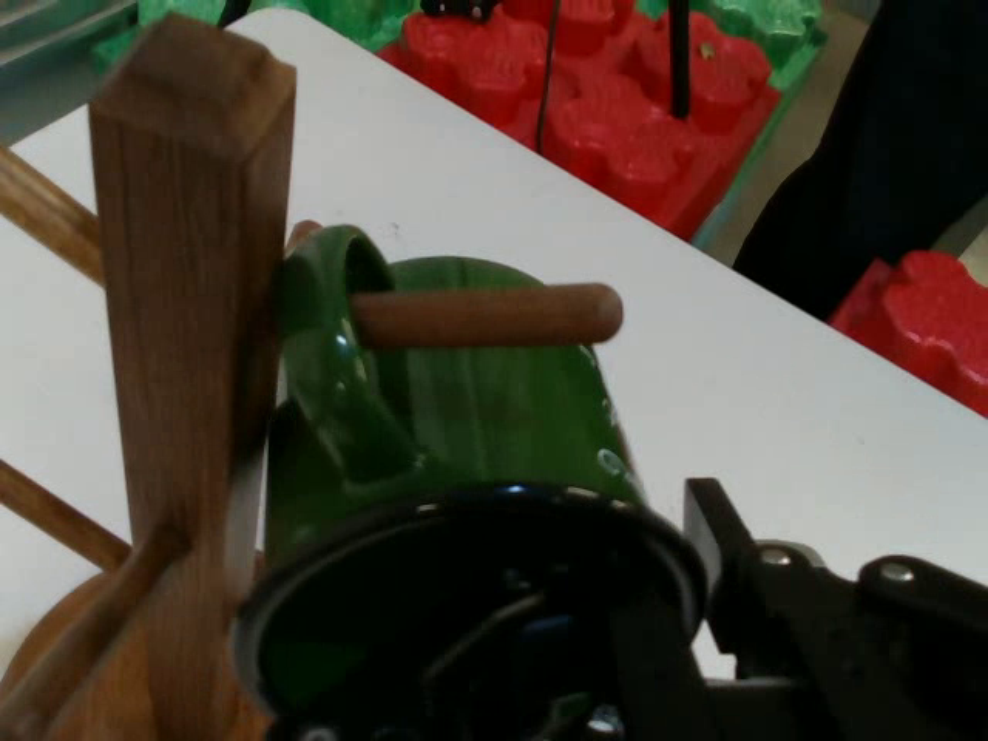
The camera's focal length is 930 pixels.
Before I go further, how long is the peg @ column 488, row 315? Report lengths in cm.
Estimated 4.2 centimeters.
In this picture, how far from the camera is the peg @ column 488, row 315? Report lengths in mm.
Maybe 140 millimeters.
